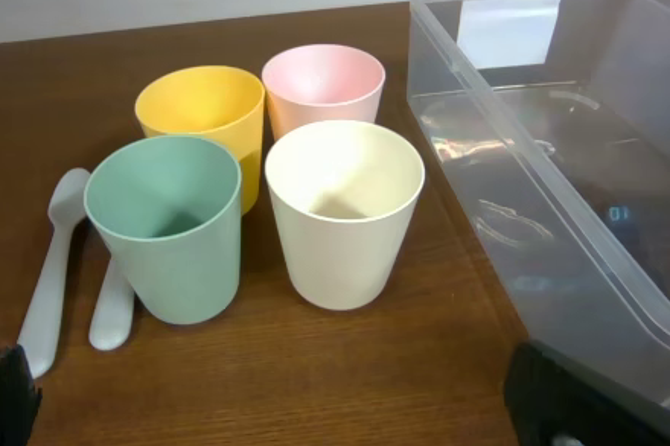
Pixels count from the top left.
**Question:** Which side edge, right or left, would the cup leave the frame through if it took the shortest horizontal path out?
**Answer:** left

**Question:** Does the right half of the photo contain more or less of the cup than the left half?
**Answer:** less

**Question:** If every pixel's y were replaced by height minus y, which side would the container at [583, 92] land on, left or right?
**Answer:** right

**Question:** Measuring sideways from the container at [583, 92], which edge of the frame, right or left, could a ruler reach in the shortest distance?
**Answer:** right

